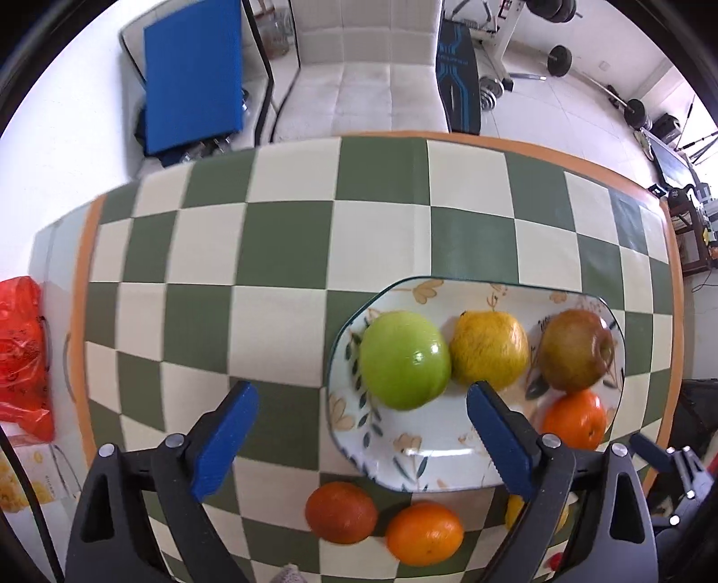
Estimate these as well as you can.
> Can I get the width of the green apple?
54 mm wide.
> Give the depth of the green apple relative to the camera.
Maybe 144 mm.
